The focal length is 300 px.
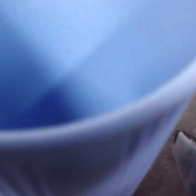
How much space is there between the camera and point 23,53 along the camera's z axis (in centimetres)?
11.3

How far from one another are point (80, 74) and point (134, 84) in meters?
0.026

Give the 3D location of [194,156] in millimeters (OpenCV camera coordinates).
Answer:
(34, 20, 110)

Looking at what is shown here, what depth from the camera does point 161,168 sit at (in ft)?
0.491

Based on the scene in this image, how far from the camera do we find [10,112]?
0.121m

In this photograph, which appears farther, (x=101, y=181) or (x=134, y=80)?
(x=134, y=80)

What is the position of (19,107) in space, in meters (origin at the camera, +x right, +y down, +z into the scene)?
(-0.033, 0.004, 0.124)

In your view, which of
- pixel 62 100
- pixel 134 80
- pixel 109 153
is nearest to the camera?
pixel 109 153

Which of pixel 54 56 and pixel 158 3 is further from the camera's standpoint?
pixel 54 56

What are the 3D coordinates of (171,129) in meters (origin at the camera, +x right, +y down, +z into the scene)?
(0.017, 0.007, 0.074)

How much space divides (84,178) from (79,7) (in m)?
0.066

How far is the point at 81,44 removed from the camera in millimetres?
118

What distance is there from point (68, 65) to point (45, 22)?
2.2 cm

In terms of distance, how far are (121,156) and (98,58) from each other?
6.3 cm

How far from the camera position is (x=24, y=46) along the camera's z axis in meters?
0.112

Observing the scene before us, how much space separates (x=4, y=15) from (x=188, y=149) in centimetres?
8.3

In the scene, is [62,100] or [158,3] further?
[62,100]

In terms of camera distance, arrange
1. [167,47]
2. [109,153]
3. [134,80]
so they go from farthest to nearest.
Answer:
1. [134,80]
2. [167,47]
3. [109,153]

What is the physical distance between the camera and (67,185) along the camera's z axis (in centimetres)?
7.0

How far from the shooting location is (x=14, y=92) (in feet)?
0.390

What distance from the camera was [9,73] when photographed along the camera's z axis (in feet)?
0.371

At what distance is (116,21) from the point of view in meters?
0.107
